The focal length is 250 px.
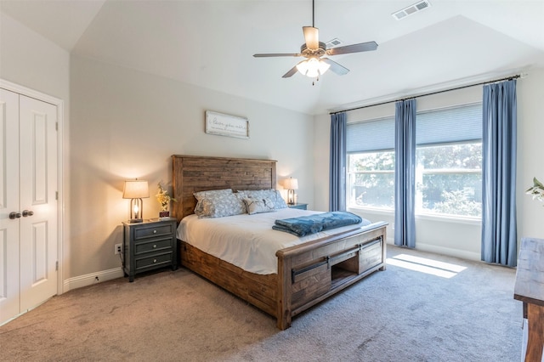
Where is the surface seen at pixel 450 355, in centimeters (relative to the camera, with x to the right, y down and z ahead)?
(136, 134, 194)

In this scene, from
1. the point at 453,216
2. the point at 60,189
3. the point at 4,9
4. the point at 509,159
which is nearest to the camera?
the point at 4,9

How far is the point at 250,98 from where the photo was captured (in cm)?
501

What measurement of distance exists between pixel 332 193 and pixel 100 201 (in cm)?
450

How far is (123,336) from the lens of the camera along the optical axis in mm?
2170

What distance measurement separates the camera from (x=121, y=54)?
3.34 m

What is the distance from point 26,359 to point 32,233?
128 centimetres

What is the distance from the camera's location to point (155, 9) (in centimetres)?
301

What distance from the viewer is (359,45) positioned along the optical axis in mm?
2389

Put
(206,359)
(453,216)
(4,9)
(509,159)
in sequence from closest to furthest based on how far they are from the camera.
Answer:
(206,359), (4,9), (509,159), (453,216)

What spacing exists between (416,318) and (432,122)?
3.49m

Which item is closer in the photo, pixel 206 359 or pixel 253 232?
pixel 206 359

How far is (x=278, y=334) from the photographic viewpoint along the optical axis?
2213 mm

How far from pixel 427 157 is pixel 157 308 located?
16.0 feet

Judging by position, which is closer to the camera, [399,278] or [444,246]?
[399,278]

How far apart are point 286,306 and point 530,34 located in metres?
4.28

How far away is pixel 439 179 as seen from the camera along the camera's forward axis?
454 centimetres

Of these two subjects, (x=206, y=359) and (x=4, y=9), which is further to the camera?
(x=4, y=9)

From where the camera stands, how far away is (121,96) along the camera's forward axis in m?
3.48

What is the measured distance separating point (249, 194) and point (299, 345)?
268 centimetres

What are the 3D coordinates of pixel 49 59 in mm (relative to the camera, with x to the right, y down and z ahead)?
(-2468, -1354, 2812)

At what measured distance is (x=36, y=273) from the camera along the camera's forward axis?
2.68 meters

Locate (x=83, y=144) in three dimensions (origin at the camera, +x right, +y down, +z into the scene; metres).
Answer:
(-2.37, -0.46, 3.18)
